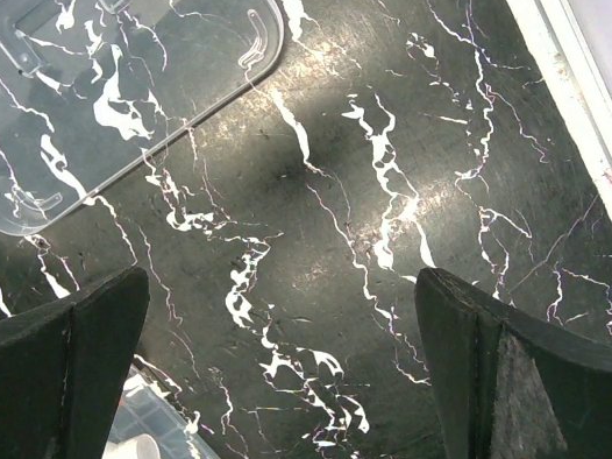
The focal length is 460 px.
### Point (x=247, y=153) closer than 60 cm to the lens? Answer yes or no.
yes

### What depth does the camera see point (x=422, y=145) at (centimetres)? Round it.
29 cm

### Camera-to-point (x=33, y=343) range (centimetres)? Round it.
8 cm

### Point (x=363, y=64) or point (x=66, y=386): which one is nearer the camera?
point (x=66, y=386)

